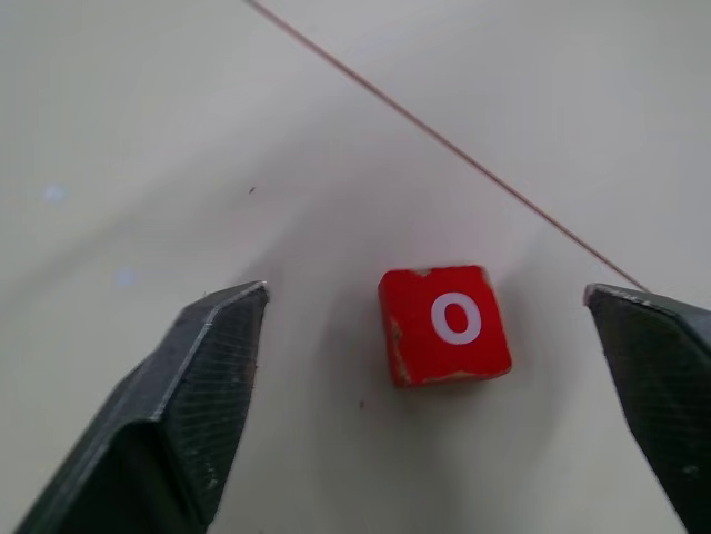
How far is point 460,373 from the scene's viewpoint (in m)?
0.103

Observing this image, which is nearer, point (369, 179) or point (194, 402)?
point (194, 402)

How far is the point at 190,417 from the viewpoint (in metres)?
0.063

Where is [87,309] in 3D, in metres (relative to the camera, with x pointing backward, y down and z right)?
(-0.104, 0.010, -0.063)

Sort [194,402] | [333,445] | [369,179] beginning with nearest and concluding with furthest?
[194,402]
[333,445]
[369,179]

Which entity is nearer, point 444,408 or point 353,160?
point 444,408

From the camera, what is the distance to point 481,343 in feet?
0.349

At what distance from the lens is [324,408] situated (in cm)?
10.2

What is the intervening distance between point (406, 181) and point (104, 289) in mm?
88

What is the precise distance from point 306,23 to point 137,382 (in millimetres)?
140

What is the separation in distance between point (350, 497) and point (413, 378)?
2.9cm

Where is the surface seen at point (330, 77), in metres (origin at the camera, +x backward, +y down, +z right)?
(-0.148, -0.064, -0.006)

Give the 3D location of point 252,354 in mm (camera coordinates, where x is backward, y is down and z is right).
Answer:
(-91, 18, -20)

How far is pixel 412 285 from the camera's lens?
0.359 feet

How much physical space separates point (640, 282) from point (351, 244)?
0.090 meters

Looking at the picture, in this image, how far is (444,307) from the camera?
0.108 m

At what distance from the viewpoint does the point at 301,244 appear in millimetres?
119

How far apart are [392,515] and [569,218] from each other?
10.3cm

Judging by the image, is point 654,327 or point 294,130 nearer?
point 654,327

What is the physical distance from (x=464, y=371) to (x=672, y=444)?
1.66 inches

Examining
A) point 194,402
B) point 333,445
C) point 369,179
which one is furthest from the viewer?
point 369,179

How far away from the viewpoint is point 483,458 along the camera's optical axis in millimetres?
104

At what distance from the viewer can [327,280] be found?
0.116 metres
